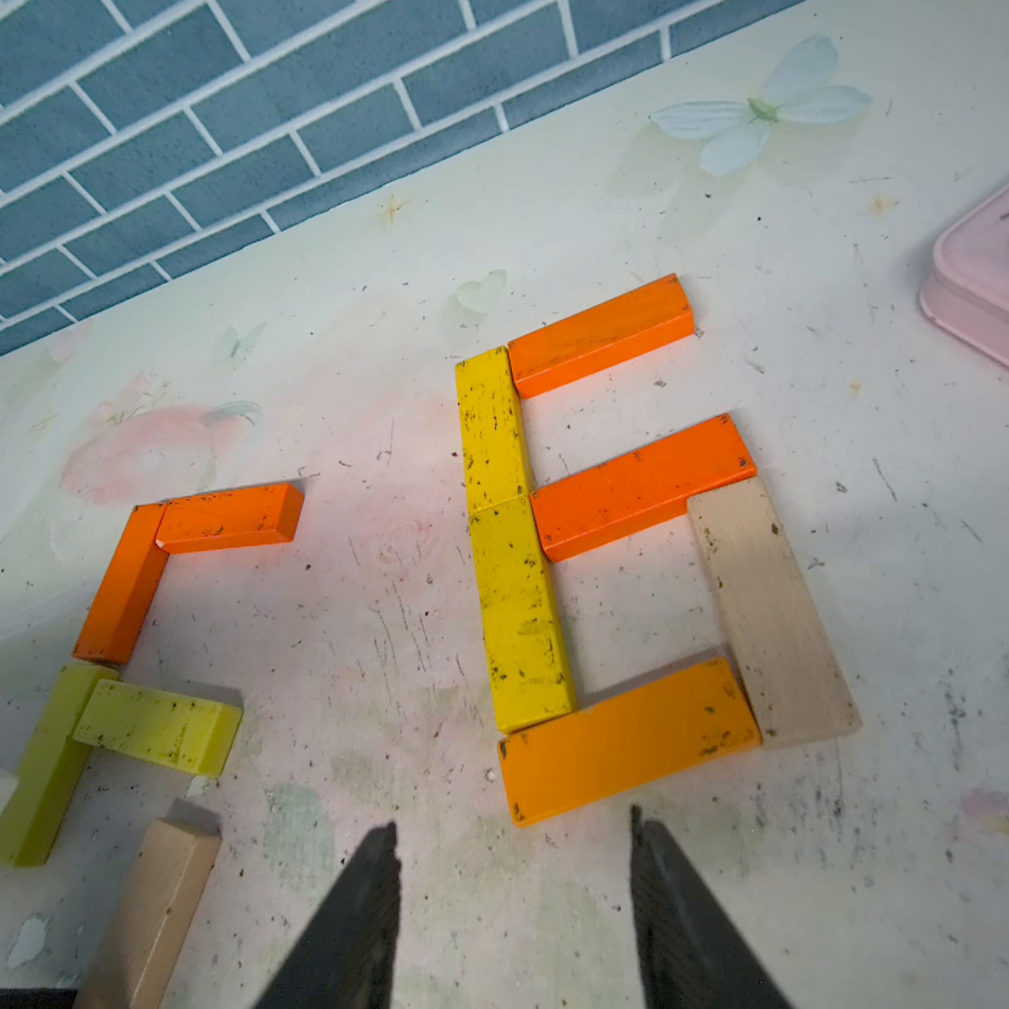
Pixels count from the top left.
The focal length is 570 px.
**Question:** Give an estimate of the overall length of the bottom orange bar at 628,742.
**Answer:** 8.7 centimetres

**Question:** How far off is the bottom orange bar at 628,742 from whoever took this picture?
**Answer:** 19.4 centimetres

